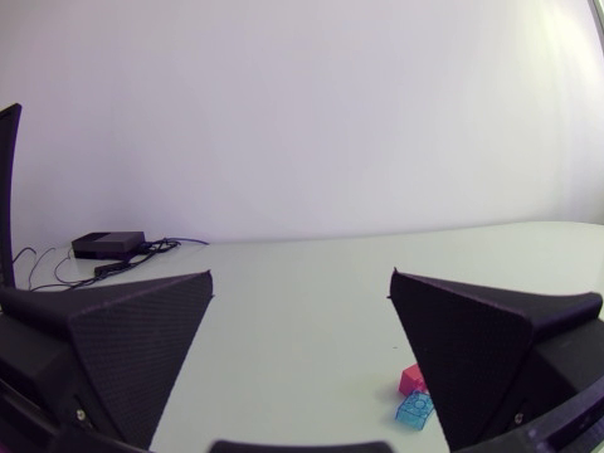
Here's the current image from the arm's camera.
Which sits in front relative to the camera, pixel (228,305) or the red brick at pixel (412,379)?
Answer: red brick at pixel (412,379)
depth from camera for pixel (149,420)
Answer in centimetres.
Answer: 6.0
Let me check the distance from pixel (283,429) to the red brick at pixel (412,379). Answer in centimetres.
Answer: 13.4
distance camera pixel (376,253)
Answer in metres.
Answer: 0.669
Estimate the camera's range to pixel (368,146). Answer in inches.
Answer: 29.1
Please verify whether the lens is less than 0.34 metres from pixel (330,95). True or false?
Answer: False.
